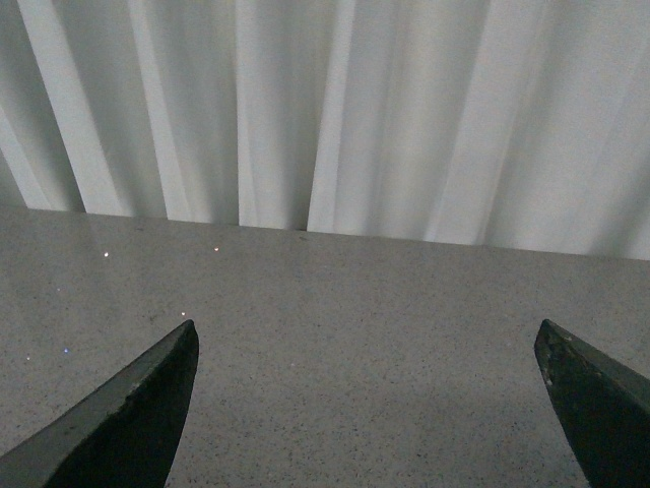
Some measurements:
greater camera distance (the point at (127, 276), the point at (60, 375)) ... the point at (127, 276)
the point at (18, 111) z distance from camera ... 63.0cm
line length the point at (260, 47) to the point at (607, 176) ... 52.2cm
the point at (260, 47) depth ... 52.9cm
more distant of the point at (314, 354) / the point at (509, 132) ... the point at (509, 132)
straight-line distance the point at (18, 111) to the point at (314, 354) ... 60.1cm
